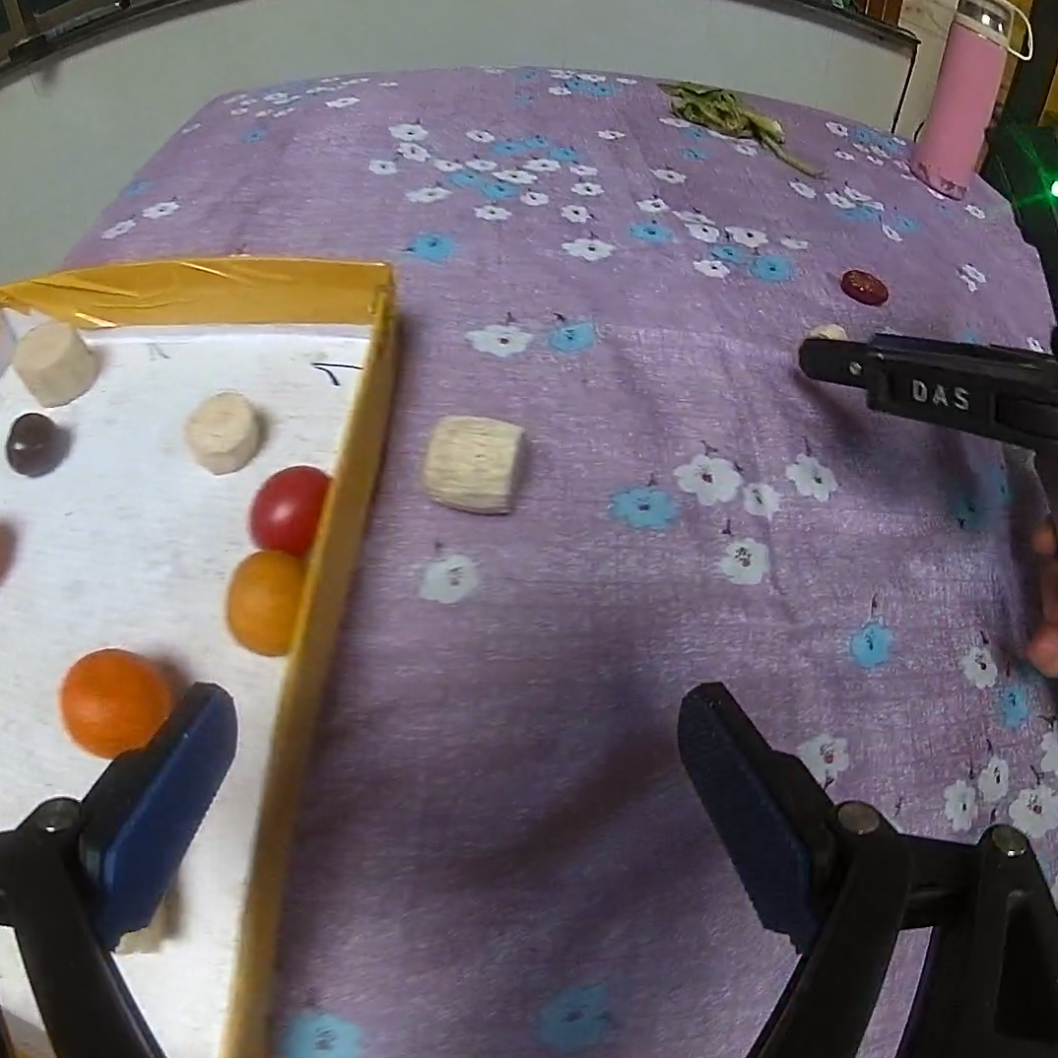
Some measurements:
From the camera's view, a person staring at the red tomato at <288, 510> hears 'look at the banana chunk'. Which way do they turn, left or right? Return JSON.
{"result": "right"}
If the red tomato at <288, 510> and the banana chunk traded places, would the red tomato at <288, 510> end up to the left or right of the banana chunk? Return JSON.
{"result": "right"}
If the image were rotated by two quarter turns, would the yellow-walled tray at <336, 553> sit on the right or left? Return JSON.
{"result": "right"}
